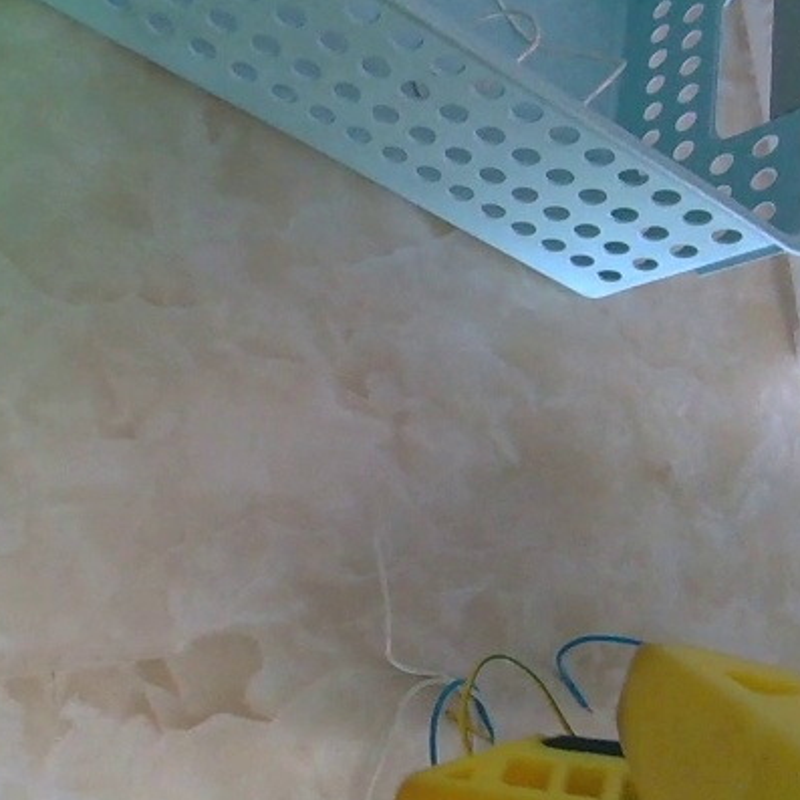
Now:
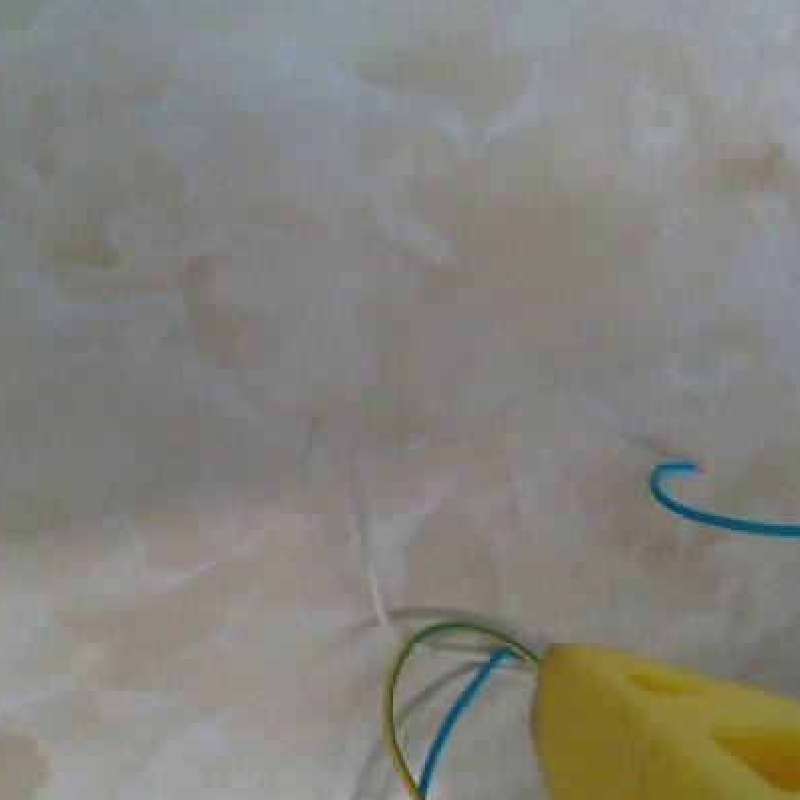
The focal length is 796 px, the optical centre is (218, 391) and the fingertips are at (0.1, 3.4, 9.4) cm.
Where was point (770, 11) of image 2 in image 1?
[675, 399]
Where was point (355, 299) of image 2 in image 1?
[469, 462]
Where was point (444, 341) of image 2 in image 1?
[505, 502]
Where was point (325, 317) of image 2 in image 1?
[453, 466]
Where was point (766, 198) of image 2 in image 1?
[661, 489]
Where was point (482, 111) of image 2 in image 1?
[544, 392]
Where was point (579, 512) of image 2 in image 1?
[549, 624]
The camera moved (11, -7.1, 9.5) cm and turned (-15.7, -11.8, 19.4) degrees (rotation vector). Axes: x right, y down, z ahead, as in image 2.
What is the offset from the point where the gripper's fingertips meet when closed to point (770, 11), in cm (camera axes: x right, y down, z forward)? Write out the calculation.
Match in image 1: (675, 399)
Lens distortion: small
Without the rotation = (675, 399) rotated by (15.7, 11.8, -19.4) degrees = (896, -64)
Disparity in x = 896 - 770 = 126 px
Pixels from centre = 896 - 218 = 678 px
Depth = (focal length × move right - pixels from centre × move ahead) / disparity = (796 × 11 - 678 × 9.5) / 126 = (8756 - 6441) / 126 = 2315 / 126 = 18.4 cm
Right of the camera ≈ 13.0 cm
Down from the camera ≈ -8.9 cm
Offset = (right, down, depth) - fingertips = (13.0, -8.9, 18.4) - (0.1, 3.4, 9.4) = (12.9, -12.3, 9.0) cm
Between the fingers? no
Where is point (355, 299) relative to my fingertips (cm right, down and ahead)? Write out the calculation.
Match in image 1: (469, 462)
Lens distortion: small
Without the rotation = (469, 462) rotated by (15.7, 11.8, -19.4) degrees = (645, 112)
Disparity in x = 645 - 355 = 290 px
Pixels from centre = 645 - 218 = 427 px
Depth = (focal length × move right - pixels from centre × move ahead) / disparity = (796 × 11 - 427 × 9.5) / 290 = (8756 - 4056.5) / 290 = 4699.5 / 290 = 16.2 cm
Right of the camera = (x - centre x) × depth / focal length = (355 - 218) × 16.2 / 796 = 2.8 cm
Down from the camera = (y - centre y) × depth / focal length = (299 - 391) × 16.2 / 796 = -1.9 cm
Offset = (right, down, depth) - fingertips = (2.8, -1.9, 16.2) - (0.1, 3.4, 9.4) = (2.7, -5.3, 6.8) cm
Between the fingers? no
